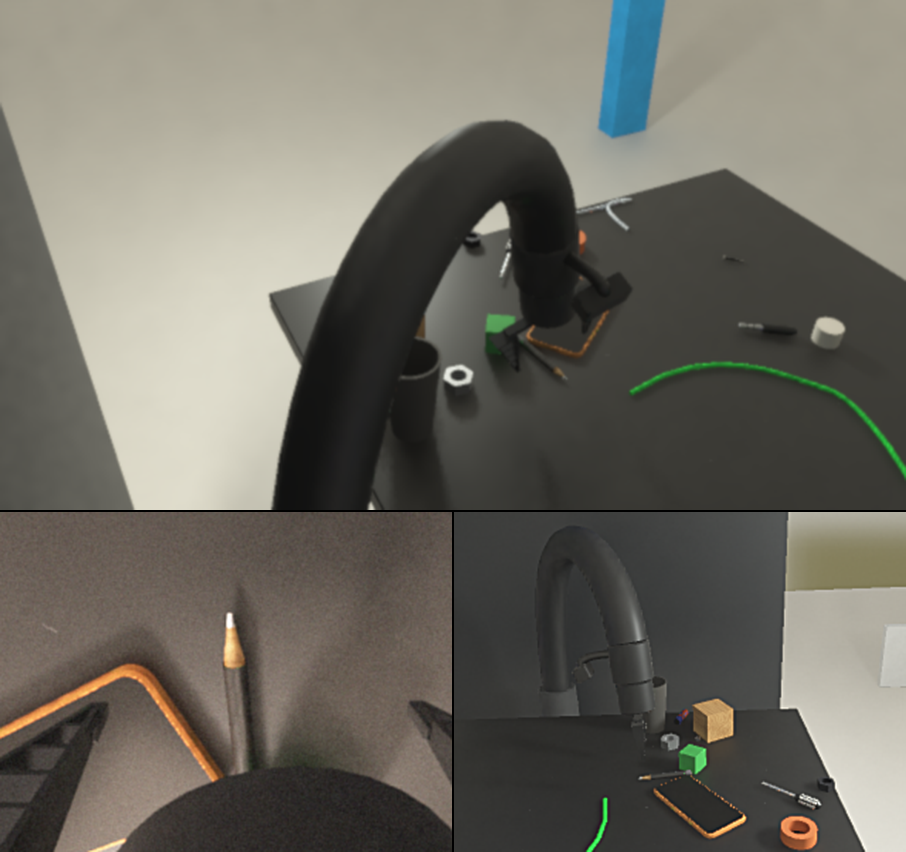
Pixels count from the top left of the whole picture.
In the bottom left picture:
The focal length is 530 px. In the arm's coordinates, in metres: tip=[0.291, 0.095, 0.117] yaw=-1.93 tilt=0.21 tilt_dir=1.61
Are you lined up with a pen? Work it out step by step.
Pen: pixel (239, 703)
Where the gripper would land: (276, 643)
Error right in the picture ≈ -0.013 m
Error up in the picture ≈ -0.023 m
Picture right, in the arm's axes = (cos(yaw), sin(yaw)) = (cos(-1.93), sin(-1.93)) = (-0.352, -0.936)
Picture up, in the arm's axes = (-sin(yaw), cos(yaw)) = (0.936, -0.352)
Move = error right × picture right + error up × picture up = -0.013 × (-0.352, -0.936) + (-0.023) × (0.936, -0.352) = (-0.017, 0.020) m
New position = tip + move = (0.291, 0.095) + (-0.017, 0.020) = (0.274, 0.115) m
Distance to move = √((-0.017)² + 0.020²) = 0.026 m
Lined up (within 0.02 m)? 0.026 ≥ 0.02, so no
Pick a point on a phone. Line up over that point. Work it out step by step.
Phone: pixel (117, 769)
Where the gripper would land: (276, 643)
Error right in the picture ≈ -0.067 m
Error up in the picture ≈ -0.064 m
Picture right, in the arm's axes = (cos(yaw), sin(yaw)) = (cos(-1.93), sin(-1.93)) = (-0.352, -0.936)
Picture up, in the arm's axes = (-sin(yaw), cos(yaw)) = (0.936, -0.352)
Move = error right × picture right + error up × picture up = -0.067 × (-0.352, -0.936) + (-0.064) × (0.936, -0.352) = (-0.036, 0.085) m
New position = tip + move = (0.291, 0.095) + (-0.036, 0.085) = (0.255, 0.180) m
Distance to move = √((-0.036)² + 0.085²) = 0.092 m
Already lined up (within 0.02 m)? 0.092 ≥ 0.02, so no
